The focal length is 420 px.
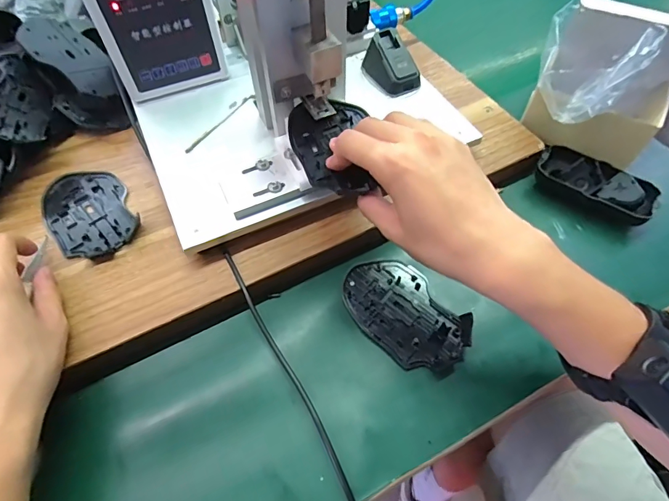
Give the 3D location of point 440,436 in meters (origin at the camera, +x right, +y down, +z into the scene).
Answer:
(0.081, 0.141, 0.316)

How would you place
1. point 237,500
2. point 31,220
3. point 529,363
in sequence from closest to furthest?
1. point 237,500
2. point 529,363
3. point 31,220

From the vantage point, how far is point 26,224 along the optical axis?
15.06 inches

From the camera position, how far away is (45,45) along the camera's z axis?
0.43 metres

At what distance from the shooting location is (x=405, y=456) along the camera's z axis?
306 millimetres

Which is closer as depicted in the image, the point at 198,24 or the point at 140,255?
the point at 140,255

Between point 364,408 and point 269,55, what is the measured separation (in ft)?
0.93

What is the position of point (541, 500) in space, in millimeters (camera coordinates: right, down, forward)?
(215, 260, 433)

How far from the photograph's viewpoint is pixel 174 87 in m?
0.47

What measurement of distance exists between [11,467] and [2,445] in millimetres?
14

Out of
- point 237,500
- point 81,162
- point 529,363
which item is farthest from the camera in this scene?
point 81,162

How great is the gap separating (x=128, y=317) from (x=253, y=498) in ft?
0.55

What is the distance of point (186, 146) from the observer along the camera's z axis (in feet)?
1.34

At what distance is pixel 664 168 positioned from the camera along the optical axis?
0.46 metres

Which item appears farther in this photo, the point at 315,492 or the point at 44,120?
the point at 44,120

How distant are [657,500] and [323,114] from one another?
48.6cm

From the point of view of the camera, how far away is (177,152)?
40.4 cm

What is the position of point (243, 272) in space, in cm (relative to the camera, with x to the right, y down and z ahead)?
(-7.8, 1.9, 35.6)

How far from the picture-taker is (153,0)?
38.0cm

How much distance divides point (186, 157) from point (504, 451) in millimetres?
482

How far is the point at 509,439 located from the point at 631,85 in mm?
404

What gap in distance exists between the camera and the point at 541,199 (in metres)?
0.43

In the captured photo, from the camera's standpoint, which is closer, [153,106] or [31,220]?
[31,220]
